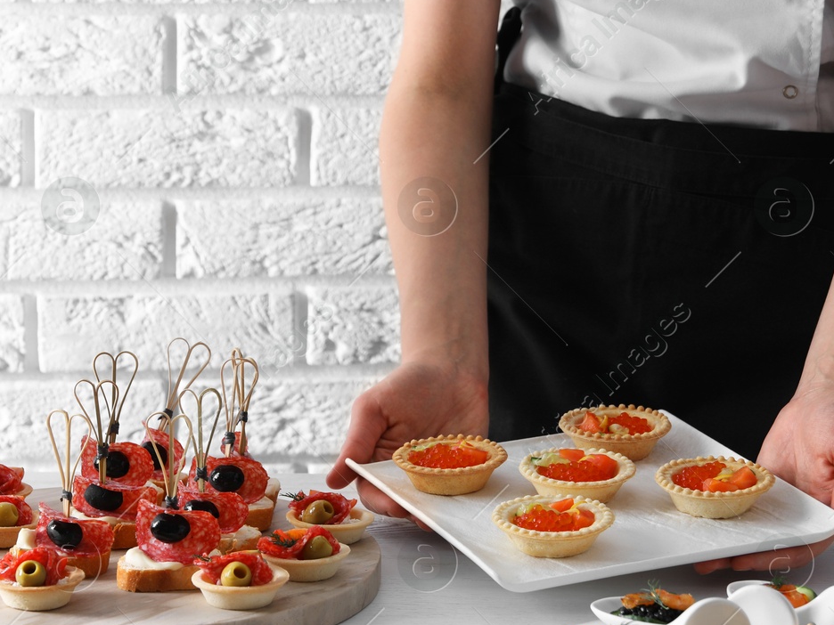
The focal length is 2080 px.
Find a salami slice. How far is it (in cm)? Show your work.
Location: (178, 527)
Endpoints: (135, 527), (218, 539)
Span in the image = √((218 − 135)² + (539 − 527)²) = 84 px
Real span ≈ 4.2 cm
Depth = focal length × real span ÷ span in the image = 2080 × 4.2 ÷ 84 = 104.0 cm
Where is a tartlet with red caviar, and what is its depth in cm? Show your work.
Location: (449, 463)
Endpoints: (394, 463), (506, 458)
Span in the image = √((506 − 394)² + (463 − 458)²) = 112 px
Real span ≈ 6.4 cm
Depth = focal length × real span ÷ span in the image = 2080 × 6.4 ÷ 112 = 118.9 cm
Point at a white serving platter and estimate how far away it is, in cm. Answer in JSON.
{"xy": [631, 506], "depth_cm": 116.1}
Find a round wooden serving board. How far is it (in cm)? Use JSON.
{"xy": [100, 612], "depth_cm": 101.8}
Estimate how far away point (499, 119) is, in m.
1.478
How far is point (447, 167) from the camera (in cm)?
142.0
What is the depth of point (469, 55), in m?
1.448
